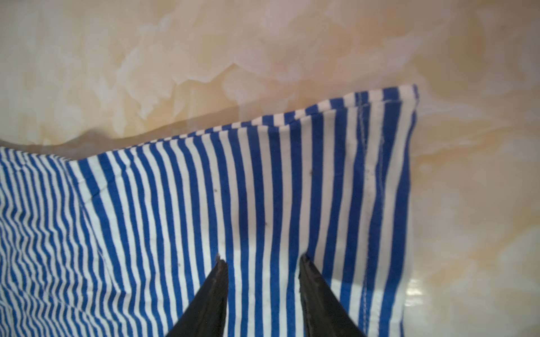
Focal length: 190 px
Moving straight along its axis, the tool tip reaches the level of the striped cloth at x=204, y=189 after 2.1 centimetres.
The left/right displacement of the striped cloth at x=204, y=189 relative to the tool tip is 3.2 centimetres left.
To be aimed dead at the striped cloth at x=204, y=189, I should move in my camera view up.
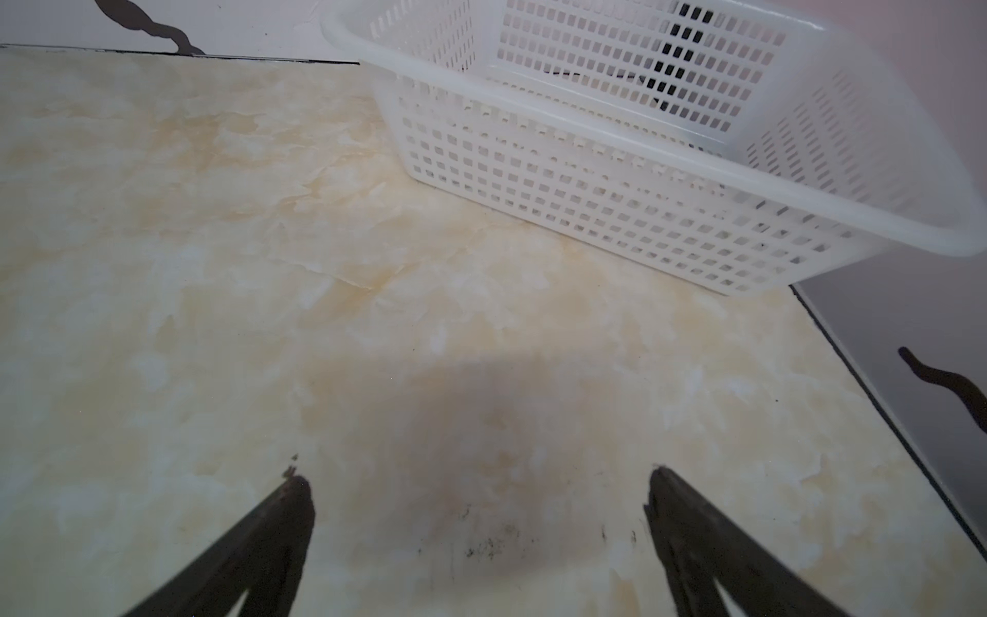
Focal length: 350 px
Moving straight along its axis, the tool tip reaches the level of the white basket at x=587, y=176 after 15.4 centimetres.
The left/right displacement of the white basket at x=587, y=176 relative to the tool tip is 6.0 centimetres right.
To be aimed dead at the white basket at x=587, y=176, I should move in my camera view up.
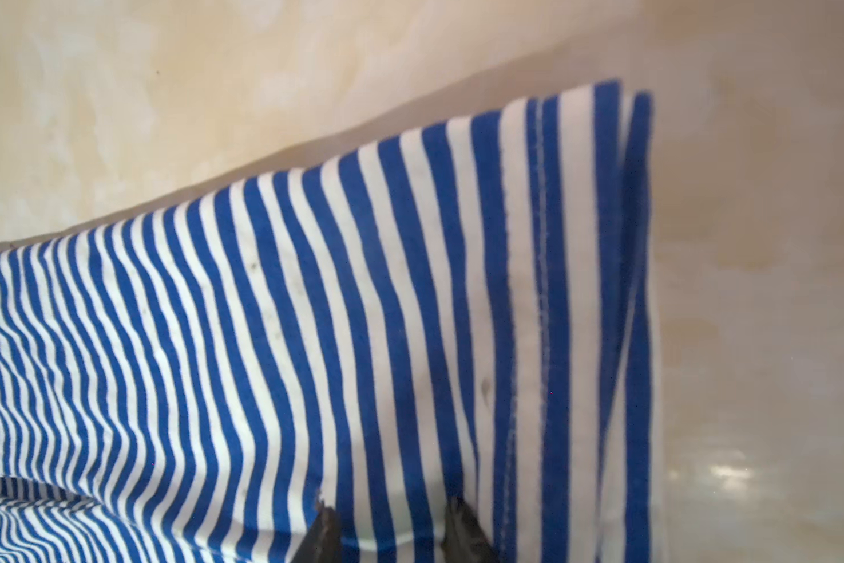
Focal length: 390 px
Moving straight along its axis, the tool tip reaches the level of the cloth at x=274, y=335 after 2.5 centimetres.
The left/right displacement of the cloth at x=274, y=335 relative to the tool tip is 3.2 centimetres left.
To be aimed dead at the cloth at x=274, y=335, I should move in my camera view up.
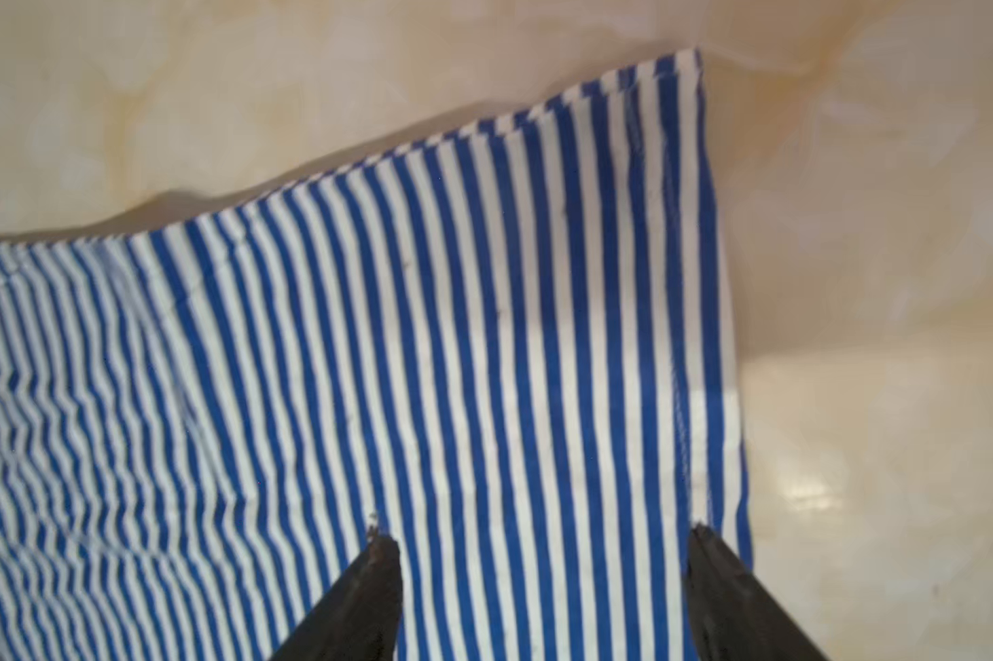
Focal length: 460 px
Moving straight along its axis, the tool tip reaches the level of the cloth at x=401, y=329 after 6.3 centimetres.
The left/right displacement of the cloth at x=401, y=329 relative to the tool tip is 4.7 centimetres left.
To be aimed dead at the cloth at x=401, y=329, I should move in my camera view up.
